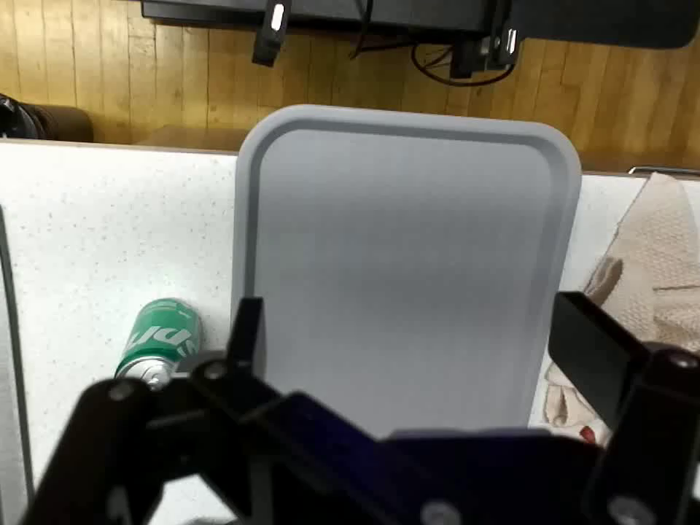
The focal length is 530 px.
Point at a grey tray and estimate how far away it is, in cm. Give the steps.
Location: (405, 208)
Opposite edges: (233, 261), (557, 287)
Size in the image = √((557 − 233)² + (287 − 261)²) = 325 px
True size ≈ 30.4 cm
Depth = focal length × true size / size in the image = 530 × 30.4 / 325 = 49.6 cm
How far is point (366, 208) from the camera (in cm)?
46.8
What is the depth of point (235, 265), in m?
0.45
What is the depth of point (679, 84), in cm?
141.9
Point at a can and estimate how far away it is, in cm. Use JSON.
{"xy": [165, 337], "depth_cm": 39.4}
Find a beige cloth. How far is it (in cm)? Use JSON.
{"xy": [651, 286], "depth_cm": 52.1}
